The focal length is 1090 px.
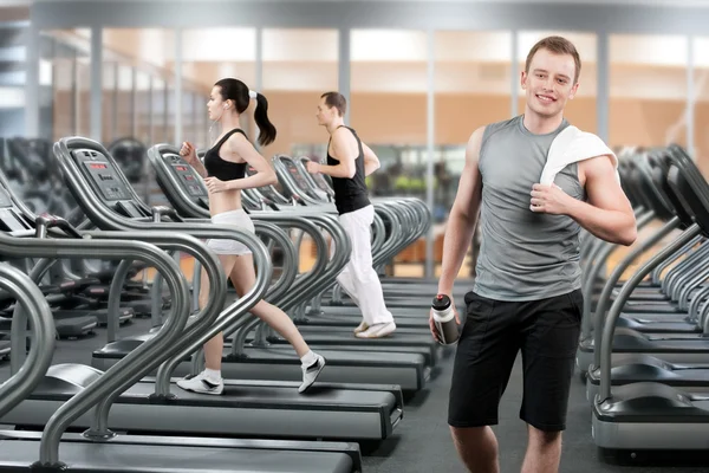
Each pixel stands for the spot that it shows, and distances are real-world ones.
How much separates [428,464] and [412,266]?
27.1ft

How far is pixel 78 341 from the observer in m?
7.20

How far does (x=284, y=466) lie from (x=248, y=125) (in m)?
9.28

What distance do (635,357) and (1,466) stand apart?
293 centimetres

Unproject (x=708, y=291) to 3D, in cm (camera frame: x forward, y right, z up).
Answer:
(704, 228, -35)

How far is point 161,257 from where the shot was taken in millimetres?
3152

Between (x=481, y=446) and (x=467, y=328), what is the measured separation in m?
0.30

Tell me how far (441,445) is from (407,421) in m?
0.45

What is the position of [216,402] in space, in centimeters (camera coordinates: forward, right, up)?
(434, -55, -66)

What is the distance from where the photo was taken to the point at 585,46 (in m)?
12.0

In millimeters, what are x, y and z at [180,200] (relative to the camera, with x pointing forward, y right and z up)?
(5059, -808, 167)

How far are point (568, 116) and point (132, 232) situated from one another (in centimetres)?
920

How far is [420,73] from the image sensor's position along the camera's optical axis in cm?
1208

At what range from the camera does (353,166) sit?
5969 millimetres

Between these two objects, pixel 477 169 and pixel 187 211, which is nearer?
pixel 477 169

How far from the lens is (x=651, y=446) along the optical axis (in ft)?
13.1

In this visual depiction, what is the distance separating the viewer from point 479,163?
2717 mm

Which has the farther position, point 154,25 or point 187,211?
point 154,25

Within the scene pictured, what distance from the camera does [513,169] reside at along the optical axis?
2.62m

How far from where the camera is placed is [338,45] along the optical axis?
12094mm

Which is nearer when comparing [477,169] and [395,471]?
[477,169]

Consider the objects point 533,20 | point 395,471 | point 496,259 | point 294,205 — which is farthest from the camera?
point 533,20

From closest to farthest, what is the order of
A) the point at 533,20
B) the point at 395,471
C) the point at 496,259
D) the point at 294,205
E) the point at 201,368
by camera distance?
the point at 496,259, the point at 395,471, the point at 201,368, the point at 294,205, the point at 533,20
